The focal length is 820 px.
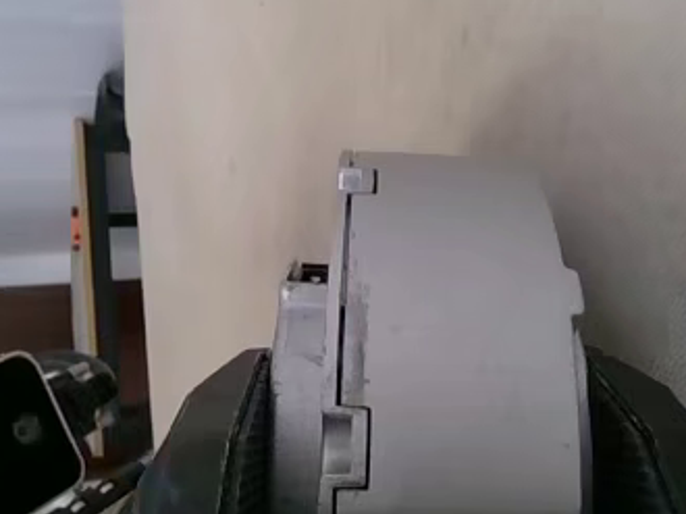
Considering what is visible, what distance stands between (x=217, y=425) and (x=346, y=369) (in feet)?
0.04

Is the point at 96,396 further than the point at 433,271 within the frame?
Yes

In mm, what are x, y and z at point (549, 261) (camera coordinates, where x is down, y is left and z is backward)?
(0, -21, -86)

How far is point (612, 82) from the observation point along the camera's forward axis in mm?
117

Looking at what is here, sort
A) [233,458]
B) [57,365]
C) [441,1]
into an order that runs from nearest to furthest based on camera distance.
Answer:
[233,458] → [441,1] → [57,365]

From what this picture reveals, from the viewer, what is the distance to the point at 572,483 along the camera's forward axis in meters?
0.07

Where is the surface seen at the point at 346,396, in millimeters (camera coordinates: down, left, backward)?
(13, 0, -76)

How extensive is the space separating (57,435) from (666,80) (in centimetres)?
18.1

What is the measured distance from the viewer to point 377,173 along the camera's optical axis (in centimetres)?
9.7

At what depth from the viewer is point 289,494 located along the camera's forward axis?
0.08 meters

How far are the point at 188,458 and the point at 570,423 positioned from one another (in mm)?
35

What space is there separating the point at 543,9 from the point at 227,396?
86 millimetres

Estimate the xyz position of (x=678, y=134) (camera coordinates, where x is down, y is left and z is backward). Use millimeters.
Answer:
(-16, -43, -106)

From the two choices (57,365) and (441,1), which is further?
(57,365)

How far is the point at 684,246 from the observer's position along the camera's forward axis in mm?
105

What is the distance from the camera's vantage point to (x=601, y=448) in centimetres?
8.1

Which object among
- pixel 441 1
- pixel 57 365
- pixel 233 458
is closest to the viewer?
pixel 233 458

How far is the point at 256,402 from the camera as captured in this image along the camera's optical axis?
0.267 ft

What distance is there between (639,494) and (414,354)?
0.076 feet

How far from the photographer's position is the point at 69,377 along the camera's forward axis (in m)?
0.24

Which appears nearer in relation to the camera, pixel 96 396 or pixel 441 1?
pixel 441 1

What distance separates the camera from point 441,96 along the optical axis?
0.544ft
